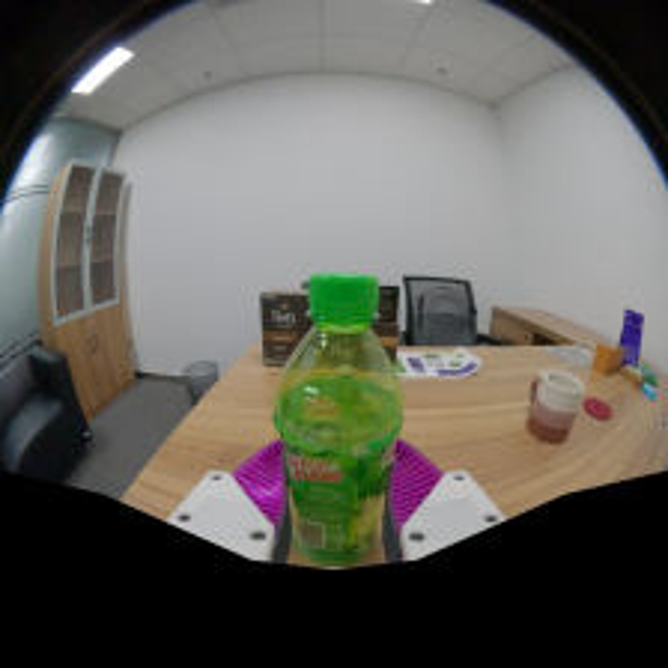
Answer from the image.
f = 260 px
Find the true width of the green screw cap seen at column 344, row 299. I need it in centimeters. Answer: 1.7 cm
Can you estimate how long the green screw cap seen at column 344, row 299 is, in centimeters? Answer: 2.5 cm
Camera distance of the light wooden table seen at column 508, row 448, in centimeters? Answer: 24.9 cm
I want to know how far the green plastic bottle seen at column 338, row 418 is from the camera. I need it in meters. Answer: 0.086 m
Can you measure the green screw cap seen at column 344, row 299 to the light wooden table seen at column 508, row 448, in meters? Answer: 0.311 m
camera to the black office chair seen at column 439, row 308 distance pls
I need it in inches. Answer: 48.3 in
